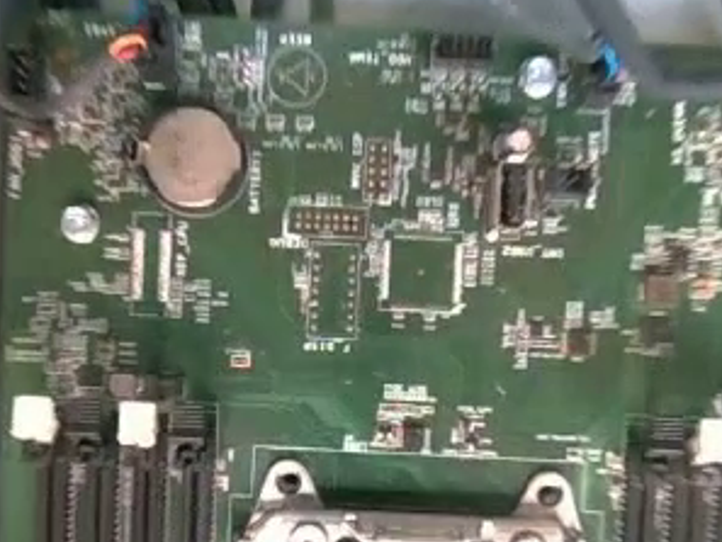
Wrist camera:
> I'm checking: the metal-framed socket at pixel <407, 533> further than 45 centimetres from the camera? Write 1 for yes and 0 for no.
0
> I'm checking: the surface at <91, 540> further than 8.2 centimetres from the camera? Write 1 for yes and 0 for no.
1
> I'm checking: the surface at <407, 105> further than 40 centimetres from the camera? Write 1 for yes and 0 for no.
0
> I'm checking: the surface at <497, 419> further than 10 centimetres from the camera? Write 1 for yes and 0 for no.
1
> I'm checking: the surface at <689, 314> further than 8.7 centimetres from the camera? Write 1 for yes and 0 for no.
1
